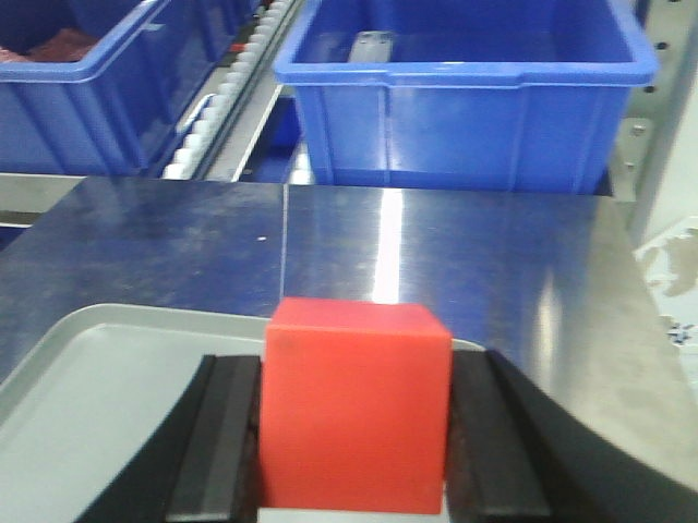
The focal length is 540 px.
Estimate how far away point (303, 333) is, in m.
0.097
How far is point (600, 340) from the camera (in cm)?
39.8
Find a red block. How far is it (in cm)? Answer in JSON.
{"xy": [357, 371], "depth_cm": 9.9}
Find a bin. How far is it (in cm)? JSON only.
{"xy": [497, 95], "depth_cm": 50.0}
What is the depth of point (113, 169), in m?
0.658
